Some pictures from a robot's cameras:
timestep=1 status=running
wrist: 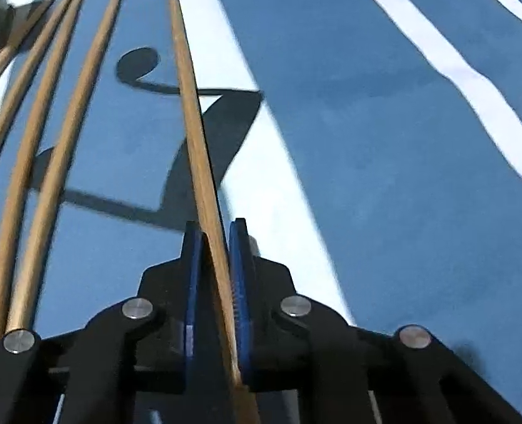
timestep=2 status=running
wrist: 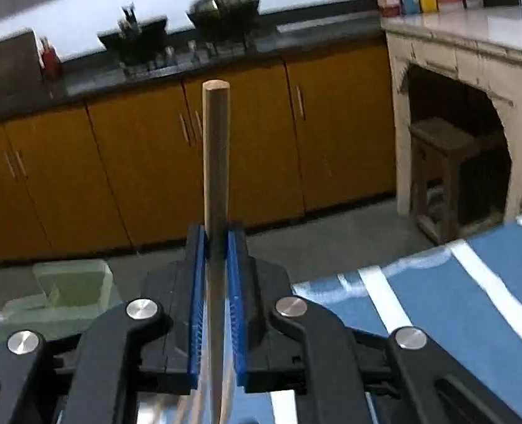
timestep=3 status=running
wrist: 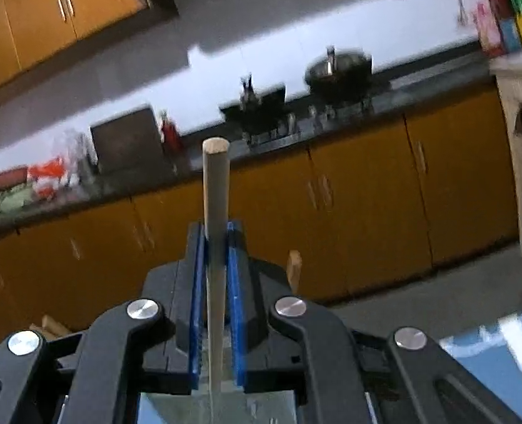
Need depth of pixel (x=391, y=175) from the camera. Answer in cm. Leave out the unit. 140
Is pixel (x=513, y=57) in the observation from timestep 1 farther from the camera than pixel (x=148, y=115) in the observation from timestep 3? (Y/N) N.
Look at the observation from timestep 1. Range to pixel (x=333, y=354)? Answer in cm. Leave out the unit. 7
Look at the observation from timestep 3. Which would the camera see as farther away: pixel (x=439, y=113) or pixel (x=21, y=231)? pixel (x=21, y=231)
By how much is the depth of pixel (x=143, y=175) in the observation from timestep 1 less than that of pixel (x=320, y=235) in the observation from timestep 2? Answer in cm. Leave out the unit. 145
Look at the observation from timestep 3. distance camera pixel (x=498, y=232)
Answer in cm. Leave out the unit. 143
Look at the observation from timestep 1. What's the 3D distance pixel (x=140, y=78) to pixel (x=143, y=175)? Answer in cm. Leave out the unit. 6
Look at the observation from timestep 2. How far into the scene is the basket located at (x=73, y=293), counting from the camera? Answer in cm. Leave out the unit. 33
